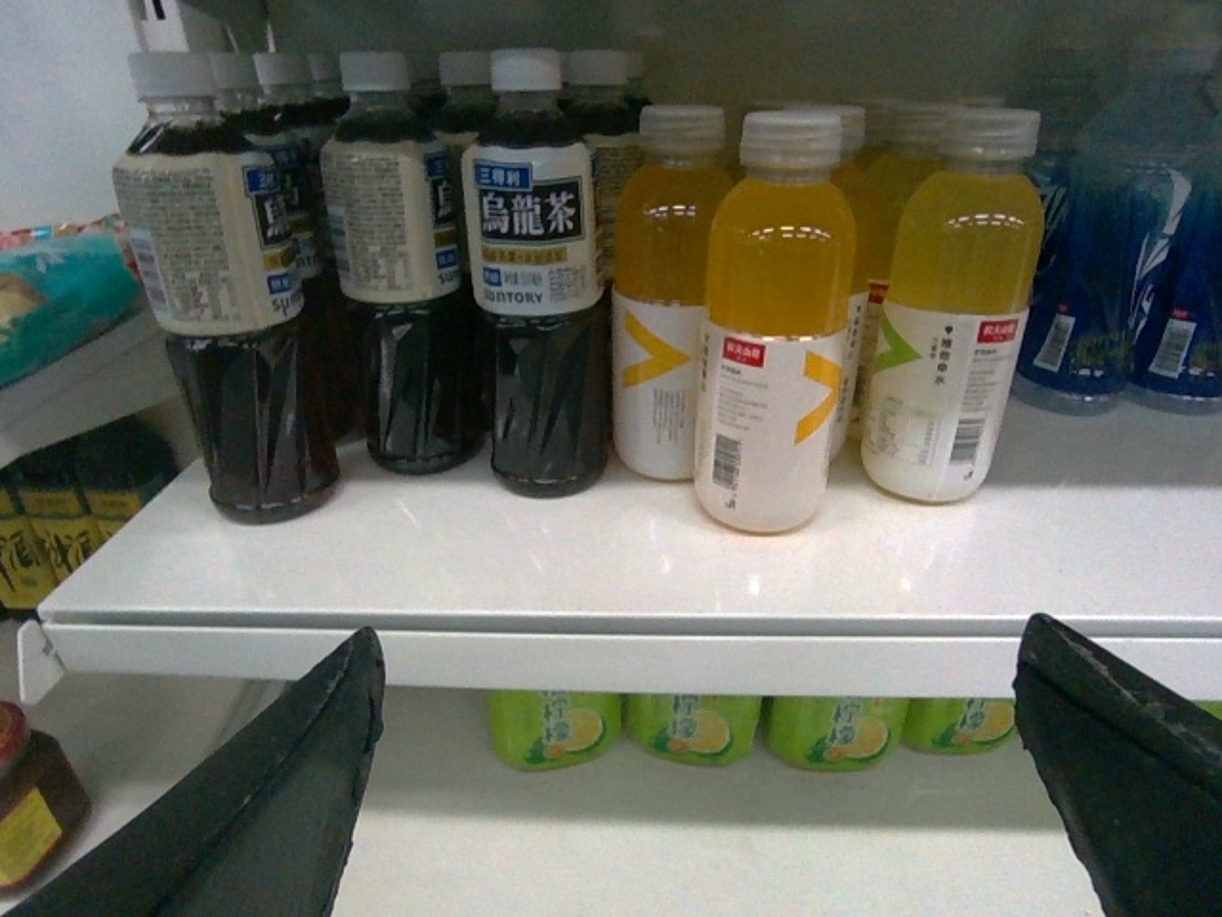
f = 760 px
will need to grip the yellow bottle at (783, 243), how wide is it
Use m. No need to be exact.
0.06 m.
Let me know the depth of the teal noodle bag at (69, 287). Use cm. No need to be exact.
45 cm.
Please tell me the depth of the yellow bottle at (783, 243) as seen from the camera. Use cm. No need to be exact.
31 cm.
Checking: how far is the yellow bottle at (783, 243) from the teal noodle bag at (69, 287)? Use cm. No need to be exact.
41 cm.
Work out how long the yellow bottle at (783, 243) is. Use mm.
187 mm.
